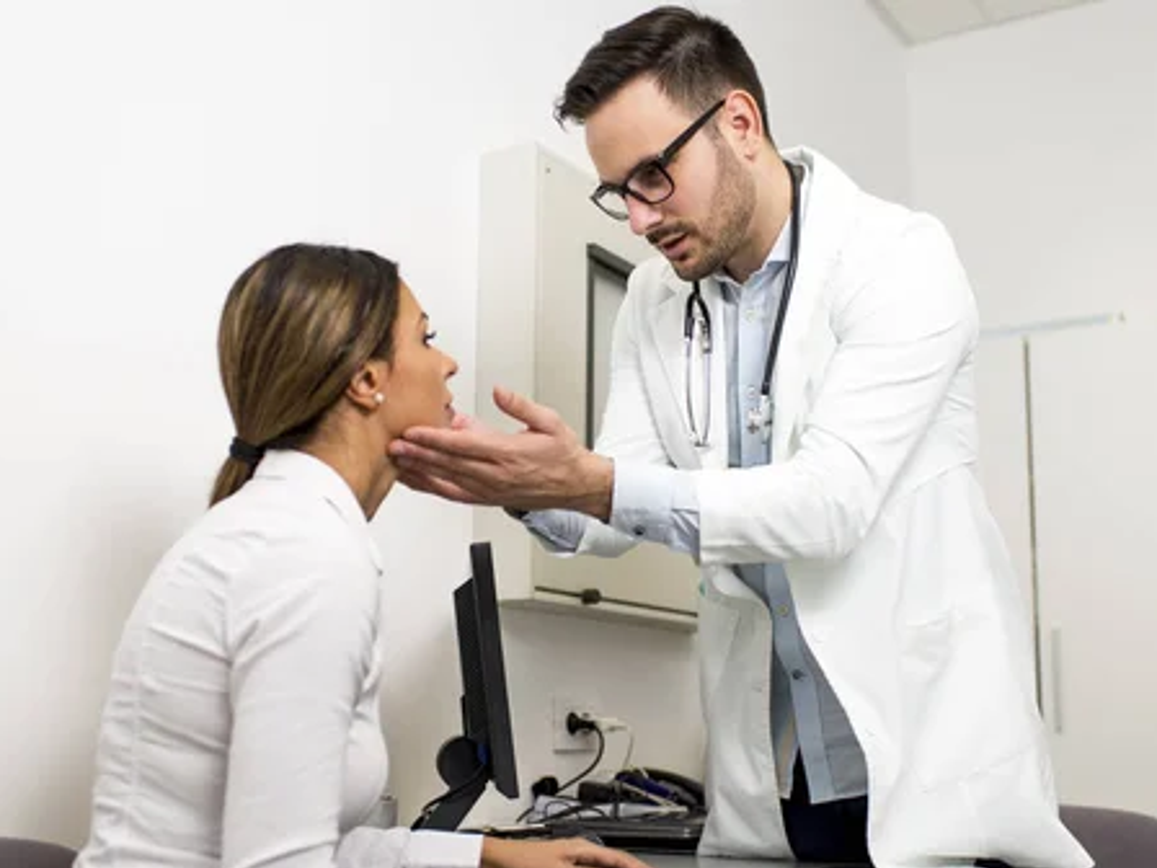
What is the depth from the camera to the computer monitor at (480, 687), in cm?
155.9
